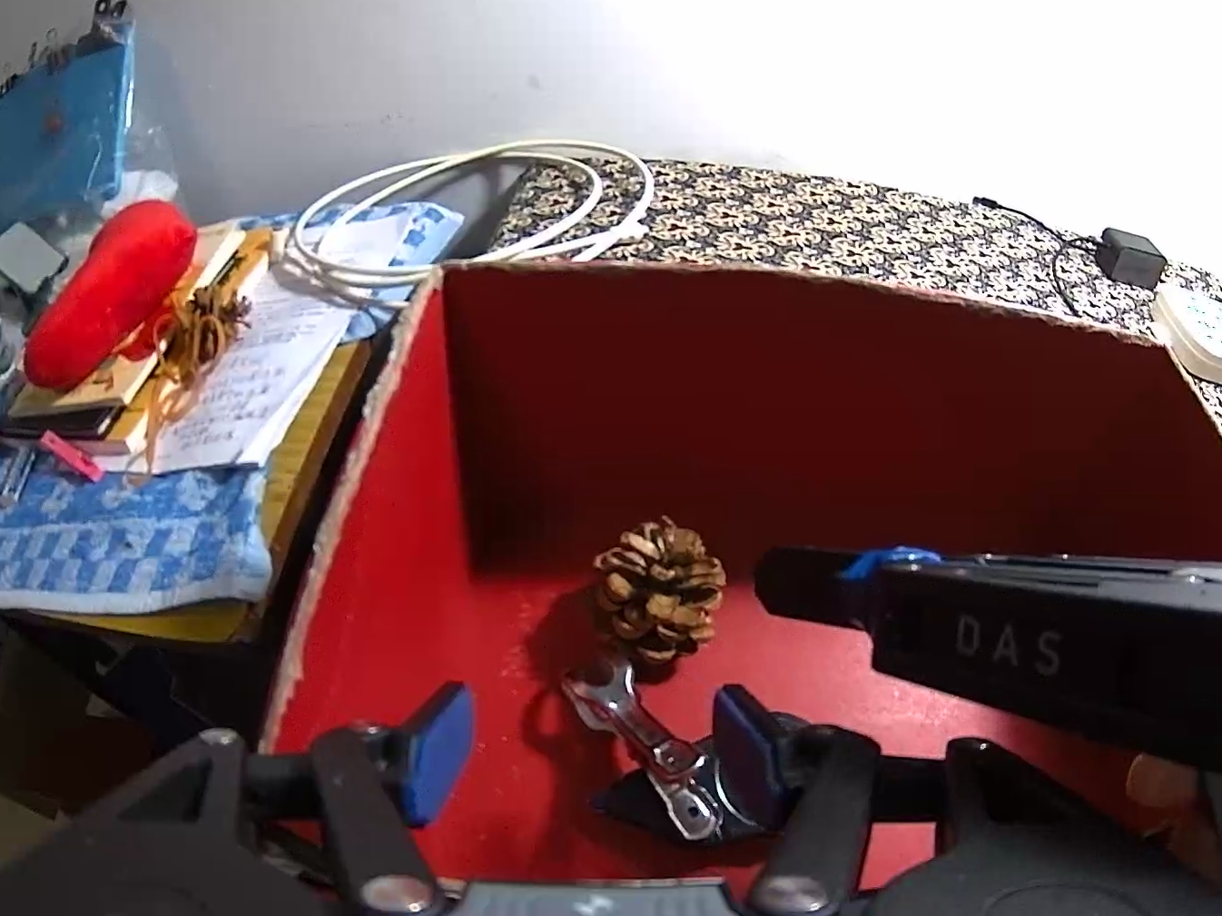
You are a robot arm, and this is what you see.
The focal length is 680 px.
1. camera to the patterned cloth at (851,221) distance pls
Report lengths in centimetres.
The camera is 49 cm from the patterned cloth at (851,221).
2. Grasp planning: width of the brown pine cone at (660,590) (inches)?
Somewhere near 2 in.
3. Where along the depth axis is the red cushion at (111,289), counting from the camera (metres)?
0.35 m from the camera.
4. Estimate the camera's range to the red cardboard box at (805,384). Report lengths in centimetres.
It's 24 cm away.
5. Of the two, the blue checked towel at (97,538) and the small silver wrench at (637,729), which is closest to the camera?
Looks like the small silver wrench.
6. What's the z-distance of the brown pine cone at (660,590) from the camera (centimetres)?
25 cm.
